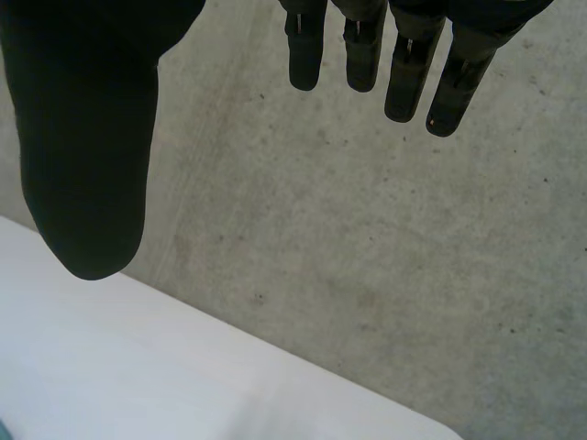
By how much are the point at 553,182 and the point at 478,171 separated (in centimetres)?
11.7

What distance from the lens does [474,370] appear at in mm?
639

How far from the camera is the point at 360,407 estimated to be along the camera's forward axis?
0.606m

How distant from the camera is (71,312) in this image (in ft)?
1.822

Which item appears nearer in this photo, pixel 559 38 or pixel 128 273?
pixel 559 38

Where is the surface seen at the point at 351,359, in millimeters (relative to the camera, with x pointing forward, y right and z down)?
(675, 115, 267)

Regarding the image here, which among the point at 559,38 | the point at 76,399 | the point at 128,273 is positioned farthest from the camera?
the point at 128,273

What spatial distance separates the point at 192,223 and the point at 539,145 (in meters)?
0.622

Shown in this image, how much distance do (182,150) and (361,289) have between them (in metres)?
0.425

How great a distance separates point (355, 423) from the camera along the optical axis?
1.845ft

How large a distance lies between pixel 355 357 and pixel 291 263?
0.213 metres

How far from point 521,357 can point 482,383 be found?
81mm

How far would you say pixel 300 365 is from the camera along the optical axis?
2.167 feet

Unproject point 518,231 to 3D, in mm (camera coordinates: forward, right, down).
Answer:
(605, 385, 24)

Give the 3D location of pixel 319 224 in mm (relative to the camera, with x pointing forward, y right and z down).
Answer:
(661, 54, 13)

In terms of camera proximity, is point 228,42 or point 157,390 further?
point 228,42

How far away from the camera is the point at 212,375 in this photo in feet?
1.812

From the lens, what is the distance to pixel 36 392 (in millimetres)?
407

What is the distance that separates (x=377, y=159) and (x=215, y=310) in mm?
420

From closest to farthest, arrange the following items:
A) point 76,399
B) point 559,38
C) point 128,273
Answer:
point 76,399
point 559,38
point 128,273

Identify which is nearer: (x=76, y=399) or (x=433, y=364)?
(x=76, y=399)

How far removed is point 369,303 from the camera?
66.0 centimetres

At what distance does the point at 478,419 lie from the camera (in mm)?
645
